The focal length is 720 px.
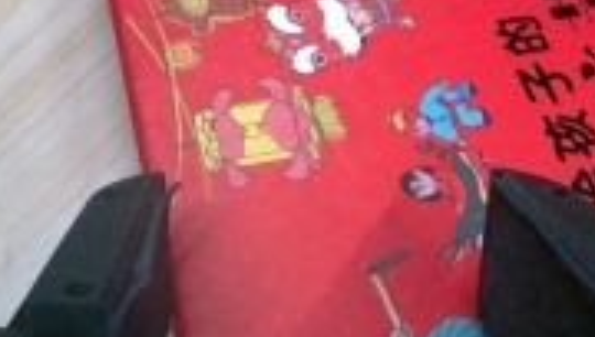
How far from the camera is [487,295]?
0.307 feet

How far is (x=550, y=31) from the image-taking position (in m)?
0.132

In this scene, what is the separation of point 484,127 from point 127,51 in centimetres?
6.0

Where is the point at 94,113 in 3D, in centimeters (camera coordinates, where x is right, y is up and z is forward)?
(-4.2, 1.1, 14.5)

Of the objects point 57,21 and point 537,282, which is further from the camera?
point 57,21

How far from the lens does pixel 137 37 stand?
0.400ft

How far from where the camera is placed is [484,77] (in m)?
0.123

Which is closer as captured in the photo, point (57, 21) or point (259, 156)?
point (259, 156)

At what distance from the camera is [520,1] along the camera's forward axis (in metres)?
0.137

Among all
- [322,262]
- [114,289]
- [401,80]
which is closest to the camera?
[114,289]

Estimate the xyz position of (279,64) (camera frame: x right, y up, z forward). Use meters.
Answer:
(-0.003, 0.017, 0.120)

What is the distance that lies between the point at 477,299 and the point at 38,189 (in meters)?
0.084

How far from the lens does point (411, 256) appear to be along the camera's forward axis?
0.100 meters

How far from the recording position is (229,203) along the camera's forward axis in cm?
10.2

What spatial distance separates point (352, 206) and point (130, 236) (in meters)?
0.035

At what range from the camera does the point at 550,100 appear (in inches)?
4.75

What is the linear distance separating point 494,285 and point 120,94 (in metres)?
0.089

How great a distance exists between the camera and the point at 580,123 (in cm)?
11.8

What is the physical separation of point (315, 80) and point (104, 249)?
0.174 feet

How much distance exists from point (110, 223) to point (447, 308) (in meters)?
0.046

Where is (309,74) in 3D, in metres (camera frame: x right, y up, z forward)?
(0.002, 0.015, 0.119)

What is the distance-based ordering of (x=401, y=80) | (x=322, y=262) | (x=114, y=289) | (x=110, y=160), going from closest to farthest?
(x=114, y=289)
(x=322, y=262)
(x=401, y=80)
(x=110, y=160)
